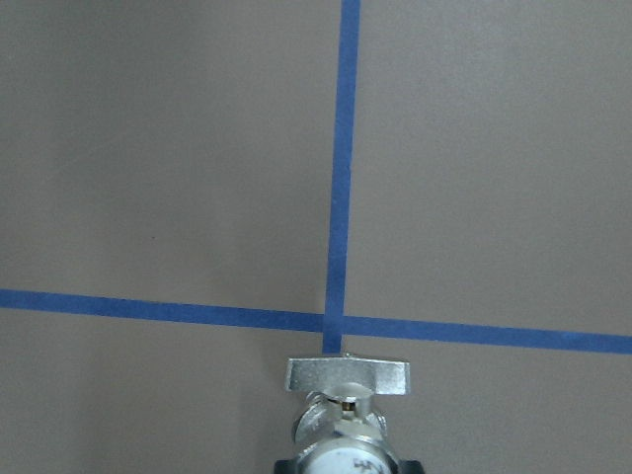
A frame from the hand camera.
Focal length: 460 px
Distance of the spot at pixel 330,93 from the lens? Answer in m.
0.244 m
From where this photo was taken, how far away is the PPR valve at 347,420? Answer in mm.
185 mm
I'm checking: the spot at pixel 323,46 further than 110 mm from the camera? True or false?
true
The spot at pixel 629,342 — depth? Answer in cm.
24.5 cm
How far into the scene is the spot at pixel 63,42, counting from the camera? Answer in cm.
24.4 cm
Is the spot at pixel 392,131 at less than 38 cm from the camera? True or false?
true
